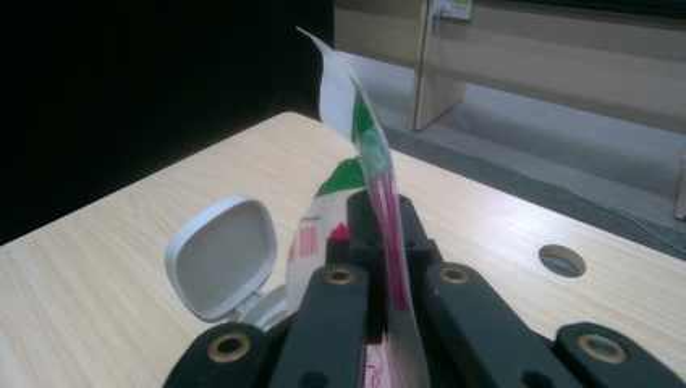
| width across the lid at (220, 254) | 0.08 metres |
